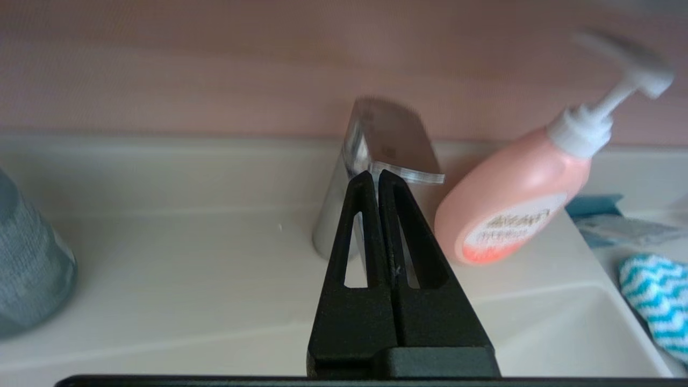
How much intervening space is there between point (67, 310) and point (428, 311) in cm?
29.7

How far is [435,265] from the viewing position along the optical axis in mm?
89

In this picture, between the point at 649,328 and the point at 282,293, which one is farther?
the point at 649,328

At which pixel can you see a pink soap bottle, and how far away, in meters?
(516, 209), 0.263 meters

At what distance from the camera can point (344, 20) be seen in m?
0.230

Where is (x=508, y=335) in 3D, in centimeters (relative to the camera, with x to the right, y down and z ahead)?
(18.7, 15.5, 39.0)

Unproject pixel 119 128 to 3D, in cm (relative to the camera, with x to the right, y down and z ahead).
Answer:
(-16.5, -5.1, 25.6)

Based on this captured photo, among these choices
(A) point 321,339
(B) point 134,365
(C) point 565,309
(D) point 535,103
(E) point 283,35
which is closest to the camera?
(A) point 321,339

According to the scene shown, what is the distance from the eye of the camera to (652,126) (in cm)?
38.5

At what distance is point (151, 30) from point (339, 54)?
0.394 ft

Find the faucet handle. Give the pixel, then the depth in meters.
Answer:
[389,139], 0.189 meters

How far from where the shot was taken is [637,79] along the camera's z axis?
0.620ft

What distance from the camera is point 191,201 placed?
31.1cm

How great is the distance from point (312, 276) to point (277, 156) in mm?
112

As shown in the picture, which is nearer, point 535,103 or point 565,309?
point 535,103

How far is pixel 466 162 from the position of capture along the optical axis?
0.335 m

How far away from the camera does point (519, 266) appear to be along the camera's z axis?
360mm

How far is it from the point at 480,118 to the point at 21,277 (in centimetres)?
35.6

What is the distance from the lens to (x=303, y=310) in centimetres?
29.7
